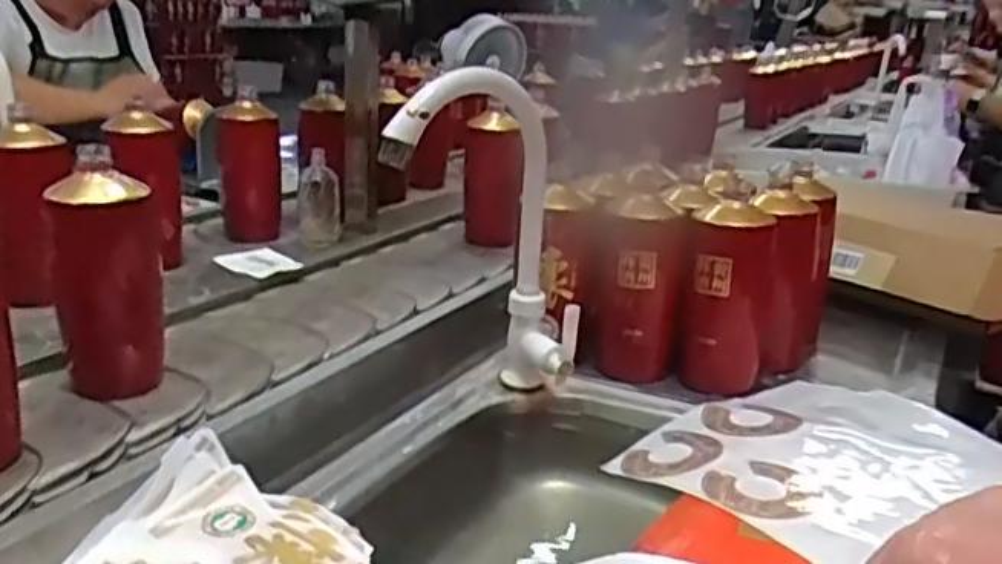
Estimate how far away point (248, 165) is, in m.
1.111
